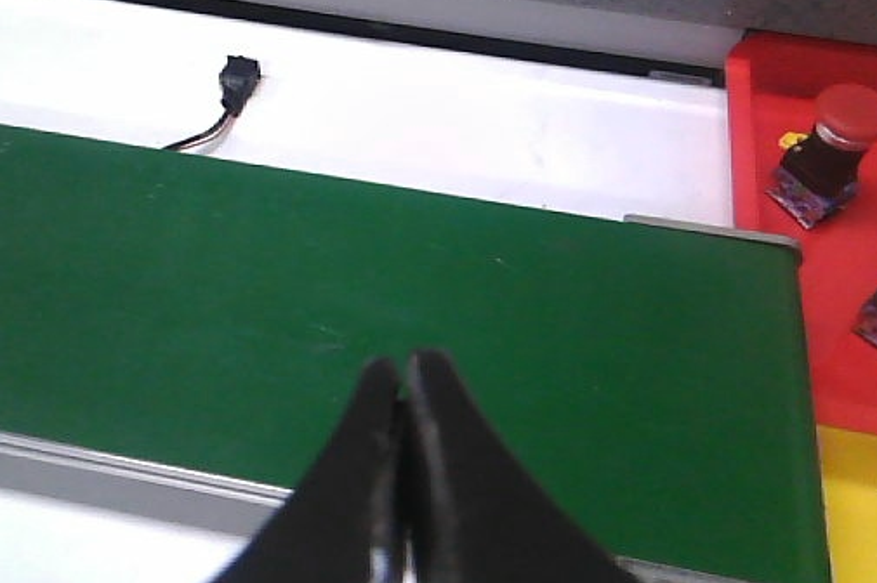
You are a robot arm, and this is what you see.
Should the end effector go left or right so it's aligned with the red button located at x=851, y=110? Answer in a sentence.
To line up with the red button located at x=851, y=110, the gripper must shift right.
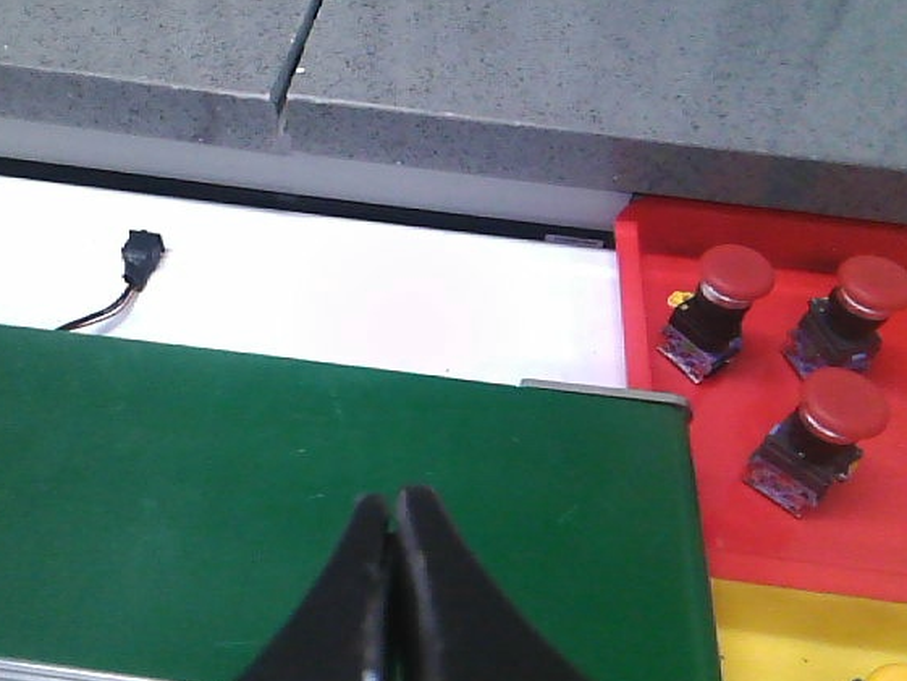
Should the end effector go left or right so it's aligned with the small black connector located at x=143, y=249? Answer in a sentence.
To line up with the small black connector located at x=143, y=249, the gripper must shift left.
